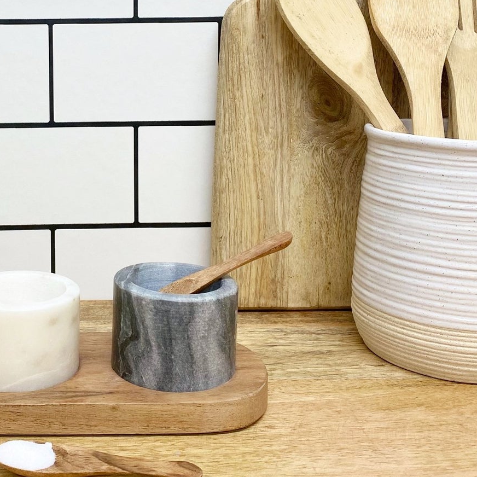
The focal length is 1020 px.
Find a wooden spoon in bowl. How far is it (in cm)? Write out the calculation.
Position in the image: (226, 267)
Edge pixels: (160, 292), (291, 236)
Size in the image = sqrt((291 - 160)^2 + (292 - 236)^2) = 142 px
Physical size ≈ 9.1 cm
Depth = focal length * physical size / size in the image = 1020 * 9.1 / 142 = 65.4 cm
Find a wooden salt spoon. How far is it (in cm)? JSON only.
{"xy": [100, 465], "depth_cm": 57.4}
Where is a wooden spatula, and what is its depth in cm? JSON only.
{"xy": [414, 10], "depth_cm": 73.0}
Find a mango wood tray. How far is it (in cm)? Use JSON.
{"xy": [95, 401], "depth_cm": 61.5}
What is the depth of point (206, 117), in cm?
79.3
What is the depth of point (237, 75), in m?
0.77
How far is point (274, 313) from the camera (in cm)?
78.1
